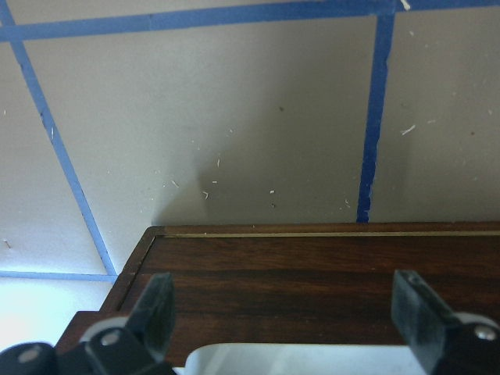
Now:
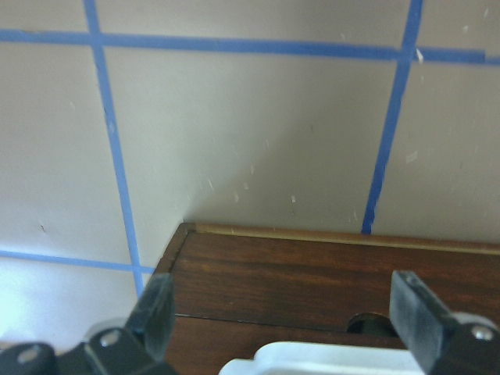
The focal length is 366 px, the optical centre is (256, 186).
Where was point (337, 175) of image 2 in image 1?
[320, 160]
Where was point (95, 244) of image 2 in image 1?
[66, 257]
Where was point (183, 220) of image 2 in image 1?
[151, 224]
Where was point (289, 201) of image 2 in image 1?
[268, 195]
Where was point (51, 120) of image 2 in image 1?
out of view
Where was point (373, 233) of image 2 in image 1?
[370, 220]
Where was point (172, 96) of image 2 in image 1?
[111, 87]
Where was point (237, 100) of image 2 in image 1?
[188, 84]
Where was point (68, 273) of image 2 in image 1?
[45, 287]
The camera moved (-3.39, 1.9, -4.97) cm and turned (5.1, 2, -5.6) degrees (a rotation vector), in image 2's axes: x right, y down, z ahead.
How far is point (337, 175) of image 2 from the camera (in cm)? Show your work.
Match in image 1: (320, 160)
Lens distortion: small
With the camera's turn undone = (320, 160) rotated by (-5.1, -2, 5.6) degrees = (307, 198)
Disparity in x = 307 - 337 = -30 px
Pixels from centre = 307 - 256 = 51 px
Depth = (focal length * move right - pixels from centre * move ahead) / disparity = (366 * (-3.39) - 51 * (-4.97)) / (-30) = (-1240.74 - (-253.47)) / (-30) = -987.27 / (-30) = 32.9 cm
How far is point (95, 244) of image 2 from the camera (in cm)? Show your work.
Match in image 1: (66, 257)
Lens distortion: small
With the camera's turn undone = (66, 257) rotated by (-5.1, -2, 5.6) degrees = (38, 273)
Disparity in x = 38 - 95 = -57 px
Pixels from centre = 38 - 256 = -218 px
Depth = (focal length * move right - pixels from centre * move ahead) / disparity = (366 * (-3.39) - (-218) * (-4.97)) / (-57) = (-1240.74 - 1083.46) / (-57) = -2324.2 / (-57) = 40.8 cm
